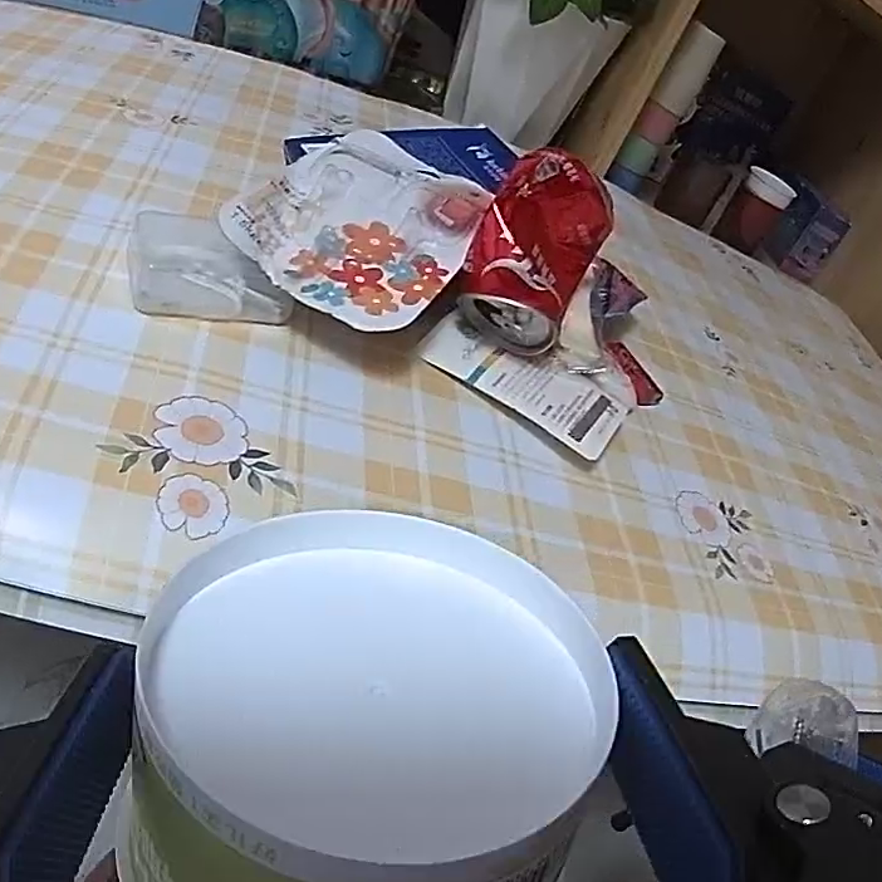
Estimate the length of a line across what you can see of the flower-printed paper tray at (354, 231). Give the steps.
Real size ≈ 10.6 cm
Edges: (270, 180), (452, 276)
Size in pixels = √((452 - 270)² + (276 - 180)²) = 206 px
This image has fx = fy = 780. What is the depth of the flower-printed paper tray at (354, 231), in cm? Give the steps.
Depth = focal length · real size / size in pixels = 780 · 10.6 / 206 = 40.1 cm
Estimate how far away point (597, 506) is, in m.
0.360
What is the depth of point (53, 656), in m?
0.705
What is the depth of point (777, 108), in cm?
93.2
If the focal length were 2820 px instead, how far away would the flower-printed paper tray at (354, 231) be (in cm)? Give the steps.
Depth = focal length · real size / size in pixels = 2820 · 10.6 / 206 = 145.1 cm
